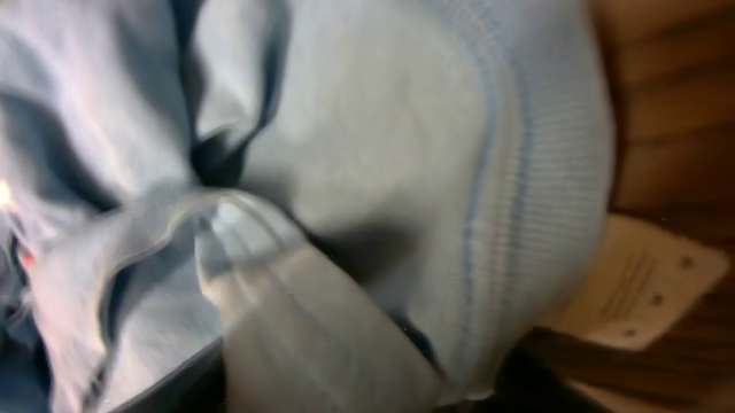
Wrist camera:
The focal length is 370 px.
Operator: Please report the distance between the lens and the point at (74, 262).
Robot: Roughly 4.3 inches.
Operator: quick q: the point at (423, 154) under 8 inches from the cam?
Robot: Yes.
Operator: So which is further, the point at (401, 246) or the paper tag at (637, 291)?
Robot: The point at (401, 246).
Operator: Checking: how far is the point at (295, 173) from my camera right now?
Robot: Roughly 4.4 inches.
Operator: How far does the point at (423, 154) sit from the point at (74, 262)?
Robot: Roughly 4.1 inches.
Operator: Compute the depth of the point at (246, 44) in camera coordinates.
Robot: Roughly 3.7 inches.
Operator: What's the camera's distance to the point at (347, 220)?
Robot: Roughly 4.0 inches.
